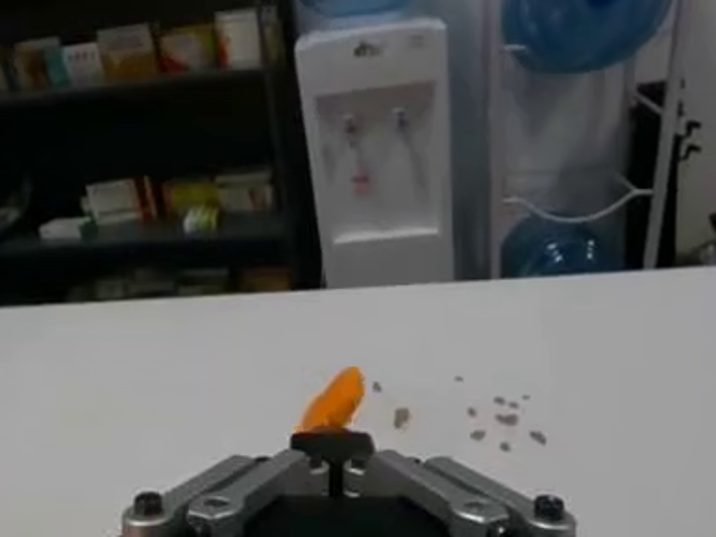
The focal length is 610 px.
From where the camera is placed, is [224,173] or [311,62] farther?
[224,173]

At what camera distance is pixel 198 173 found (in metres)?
1.698

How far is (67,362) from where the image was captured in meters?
0.414

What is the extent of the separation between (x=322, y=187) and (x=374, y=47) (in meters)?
0.311

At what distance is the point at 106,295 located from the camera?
164.9cm

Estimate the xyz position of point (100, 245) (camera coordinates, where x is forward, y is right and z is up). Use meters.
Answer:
(1.531, -0.675, 0.061)

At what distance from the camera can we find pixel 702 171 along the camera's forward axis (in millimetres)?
1700

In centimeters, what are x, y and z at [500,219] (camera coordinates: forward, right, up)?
(152.6, 34.3, 11.8)

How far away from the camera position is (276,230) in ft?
4.919

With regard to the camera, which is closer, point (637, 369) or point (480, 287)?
point (637, 369)

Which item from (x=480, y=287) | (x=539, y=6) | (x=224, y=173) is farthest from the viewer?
(x=224, y=173)

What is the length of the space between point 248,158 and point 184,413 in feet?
4.579

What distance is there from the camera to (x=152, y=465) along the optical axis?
0.313 metres

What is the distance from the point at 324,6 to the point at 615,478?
1.218m

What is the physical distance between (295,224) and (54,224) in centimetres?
69.3

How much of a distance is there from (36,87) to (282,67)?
27.15 inches

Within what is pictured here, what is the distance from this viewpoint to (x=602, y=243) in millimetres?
1507

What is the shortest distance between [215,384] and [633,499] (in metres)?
0.236

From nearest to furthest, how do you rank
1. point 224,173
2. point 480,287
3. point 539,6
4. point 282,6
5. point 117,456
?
point 117,456, point 480,287, point 539,6, point 282,6, point 224,173

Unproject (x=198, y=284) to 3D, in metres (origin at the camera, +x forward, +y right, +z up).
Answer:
(1.634, -0.440, -0.043)

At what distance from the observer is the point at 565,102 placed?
1630 millimetres

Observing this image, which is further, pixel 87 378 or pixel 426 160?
pixel 426 160

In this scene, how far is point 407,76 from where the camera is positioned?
1.233 m
